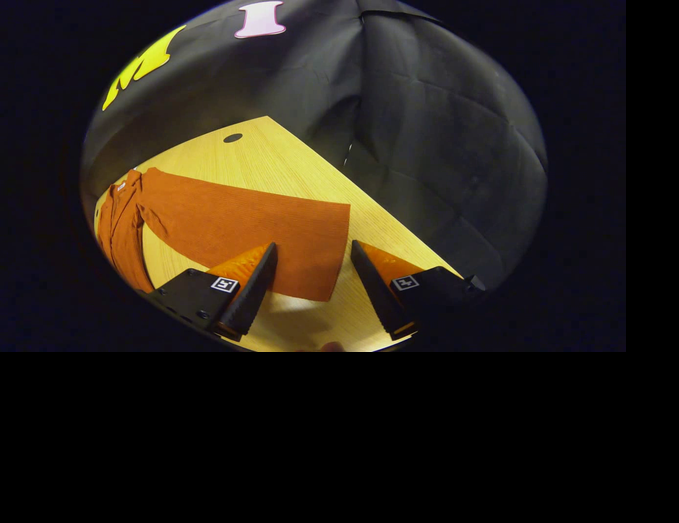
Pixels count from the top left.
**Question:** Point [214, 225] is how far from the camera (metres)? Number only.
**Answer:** 0.157

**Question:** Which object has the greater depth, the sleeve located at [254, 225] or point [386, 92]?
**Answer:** point [386, 92]

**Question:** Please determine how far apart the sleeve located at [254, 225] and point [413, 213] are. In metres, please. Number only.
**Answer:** 0.610

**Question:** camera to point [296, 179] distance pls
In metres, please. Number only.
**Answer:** 0.218

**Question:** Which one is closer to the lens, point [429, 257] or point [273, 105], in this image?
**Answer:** point [429, 257]

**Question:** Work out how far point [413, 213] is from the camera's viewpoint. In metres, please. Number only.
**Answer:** 0.533

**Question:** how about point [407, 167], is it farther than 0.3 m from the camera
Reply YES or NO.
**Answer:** YES

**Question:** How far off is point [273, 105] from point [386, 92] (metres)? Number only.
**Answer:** 0.405

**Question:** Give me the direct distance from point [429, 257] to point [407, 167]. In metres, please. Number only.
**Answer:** 0.465

